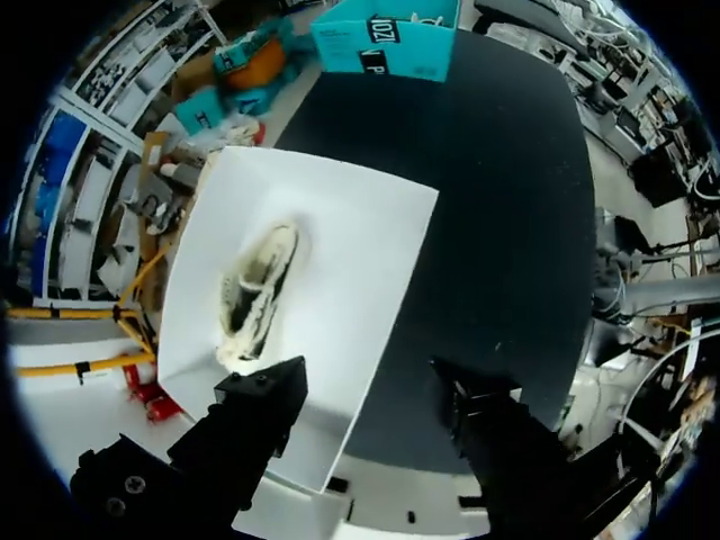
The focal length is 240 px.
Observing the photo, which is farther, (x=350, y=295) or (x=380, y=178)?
(x=350, y=295)

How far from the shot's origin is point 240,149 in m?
0.254

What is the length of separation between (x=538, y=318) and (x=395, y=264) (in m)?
0.260

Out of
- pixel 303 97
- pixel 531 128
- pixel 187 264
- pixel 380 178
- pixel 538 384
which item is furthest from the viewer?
pixel 303 97

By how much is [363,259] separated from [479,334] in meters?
0.213

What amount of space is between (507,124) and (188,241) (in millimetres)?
606

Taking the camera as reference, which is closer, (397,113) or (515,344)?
(515,344)

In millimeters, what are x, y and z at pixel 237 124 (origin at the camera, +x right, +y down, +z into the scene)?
(-856, -1012, 1166)

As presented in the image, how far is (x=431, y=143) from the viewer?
0.367 metres

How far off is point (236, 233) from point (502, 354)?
479mm

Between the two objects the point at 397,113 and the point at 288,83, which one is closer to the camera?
the point at 397,113

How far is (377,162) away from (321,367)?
34.9 centimetres

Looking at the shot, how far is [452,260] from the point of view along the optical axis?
34.4cm

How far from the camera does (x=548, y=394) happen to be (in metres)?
0.299

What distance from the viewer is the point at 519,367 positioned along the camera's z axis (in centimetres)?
31.4

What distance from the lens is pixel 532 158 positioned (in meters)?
0.342

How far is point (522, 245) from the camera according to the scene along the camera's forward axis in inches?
13.06

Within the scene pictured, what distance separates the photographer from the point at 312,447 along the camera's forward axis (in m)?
0.280

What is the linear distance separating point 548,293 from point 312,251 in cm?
40.3

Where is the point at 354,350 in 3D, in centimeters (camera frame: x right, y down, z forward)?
(-1.8, 11.1, 34.7)

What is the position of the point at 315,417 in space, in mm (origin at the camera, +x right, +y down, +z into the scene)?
(-85, 233, 338)

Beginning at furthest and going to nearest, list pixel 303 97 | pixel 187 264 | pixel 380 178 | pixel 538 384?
pixel 303 97 > pixel 538 384 > pixel 187 264 > pixel 380 178

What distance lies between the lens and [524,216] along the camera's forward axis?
13.21 inches
